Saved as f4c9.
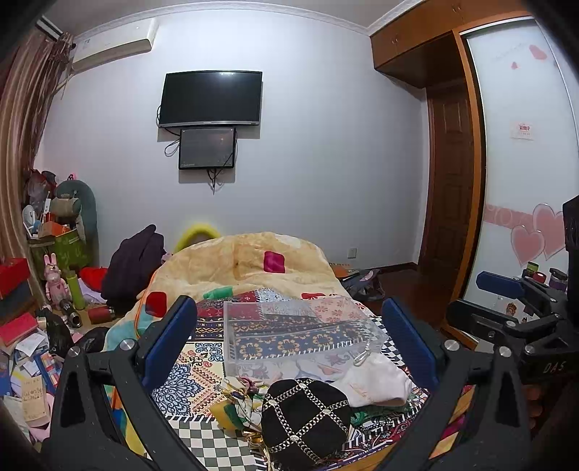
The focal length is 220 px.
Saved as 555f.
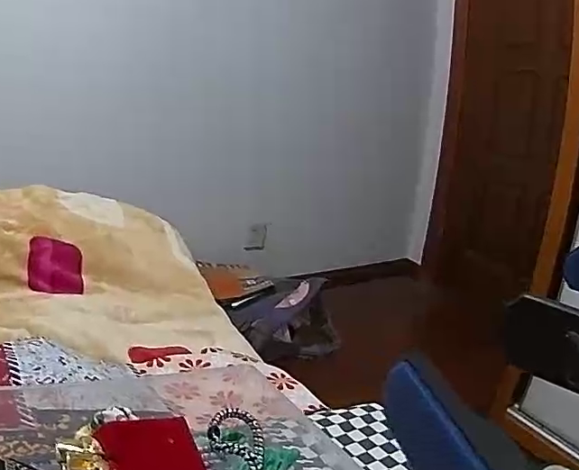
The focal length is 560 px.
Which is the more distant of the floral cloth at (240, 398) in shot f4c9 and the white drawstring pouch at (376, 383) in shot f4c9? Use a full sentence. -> Of the floral cloth at (240, 398) in shot f4c9 and the white drawstring pouch at (376, 383) in shot f4c9, the camera is farther from the white drawstring pouch.
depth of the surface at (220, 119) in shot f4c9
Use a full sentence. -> The surface at (220, 119) in shot f4c9 sits 133.8 centimetres from the camera.
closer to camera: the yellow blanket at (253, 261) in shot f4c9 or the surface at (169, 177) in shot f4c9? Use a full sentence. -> Measured from the camera, the closer of the yellow blanket at (253, 261) in shot f4c9 and the surface at (169, 177) in shot f4c9 is the yellow blanket at (253, 261) in shot f4c9.
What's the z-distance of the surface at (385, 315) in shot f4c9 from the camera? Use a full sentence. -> From the lens, the surface at (385, 315) in shot f4c9 is about 10.4 centimetres away.
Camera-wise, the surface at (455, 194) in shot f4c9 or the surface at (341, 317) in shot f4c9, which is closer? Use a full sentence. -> In the comparison between the surface at (455, 194) in shot f4c9 and the surface at (341, 317) in shot f4c9, the closer to the camera is the surface at (341, 317) in shot f4c9.
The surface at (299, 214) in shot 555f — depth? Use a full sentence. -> Looking through the camera, the surface at (299, 214) in shot 555f is about 212.8 centimetres away.
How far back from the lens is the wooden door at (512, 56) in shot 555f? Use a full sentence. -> Seen from the camera, the wooden door at (512, 56) in shot 555f lies at a depth of 198.2 centimetres.
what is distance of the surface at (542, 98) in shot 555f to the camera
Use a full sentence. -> The z-distance from the camera to the surface at (542, 98) in shot 555f is 188.7 centimetres.
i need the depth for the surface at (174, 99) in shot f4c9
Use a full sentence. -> The distance between the lens and the surface at (174, 99) in shot f4c9 is 119.7 centimetres.
